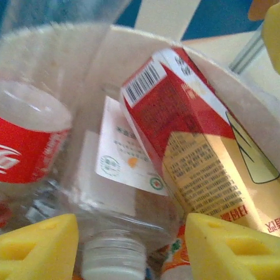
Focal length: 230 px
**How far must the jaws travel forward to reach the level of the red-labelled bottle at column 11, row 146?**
5.3 centimetres in the pointing direction.

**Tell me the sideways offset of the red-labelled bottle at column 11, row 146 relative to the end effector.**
I'd say 7.2 centimetres to the left.

